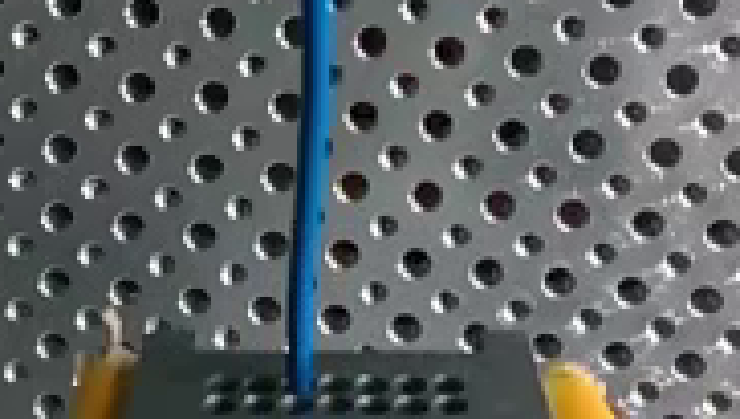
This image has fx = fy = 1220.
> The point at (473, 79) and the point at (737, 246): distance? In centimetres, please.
8.6 cm.
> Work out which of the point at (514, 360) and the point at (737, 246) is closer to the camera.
The point at (514, 360).
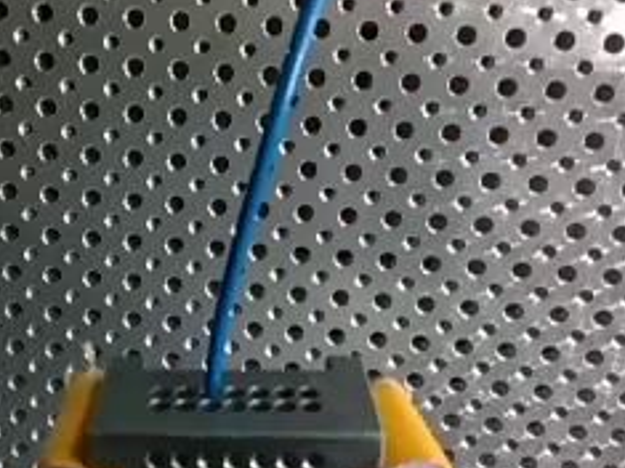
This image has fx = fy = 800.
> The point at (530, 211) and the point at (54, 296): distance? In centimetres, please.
22.7 cm.
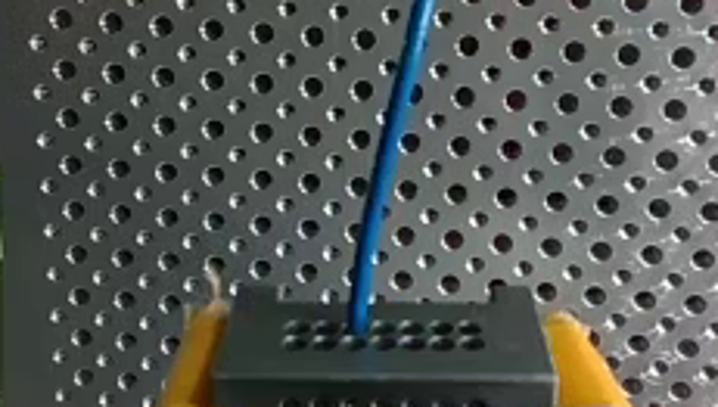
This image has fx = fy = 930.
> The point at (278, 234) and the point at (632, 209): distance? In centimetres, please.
14.5 cm.
